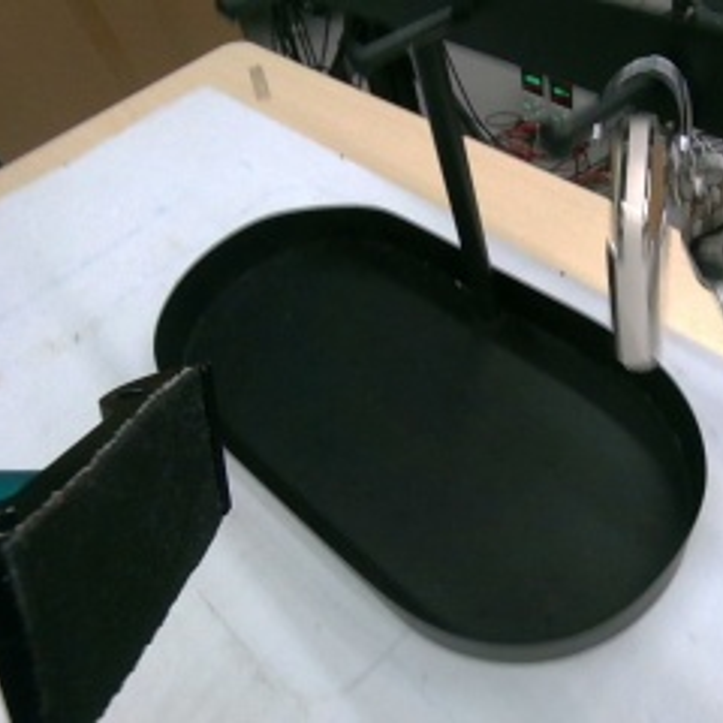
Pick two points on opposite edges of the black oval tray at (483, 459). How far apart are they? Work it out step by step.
Actual size ≈ 15.4 cm
Opposite edges: (335, 548), (532, 289)
Size in pixels = √((532 − 335)² + (548 − 289)²) = 325 px
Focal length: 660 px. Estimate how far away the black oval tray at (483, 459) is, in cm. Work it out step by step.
Distance from the camera = focal length × actual size / size in pixels = 660 × 15.4 / 325 = 31.3 cm
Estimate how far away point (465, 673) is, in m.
0.248
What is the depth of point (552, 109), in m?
1.498
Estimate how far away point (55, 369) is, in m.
0.376
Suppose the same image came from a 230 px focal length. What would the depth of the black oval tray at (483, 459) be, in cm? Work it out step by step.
Distance from the camera = focal length × actual size / size in pixels = 230 × 15.4 / 325 = 10.9 cm
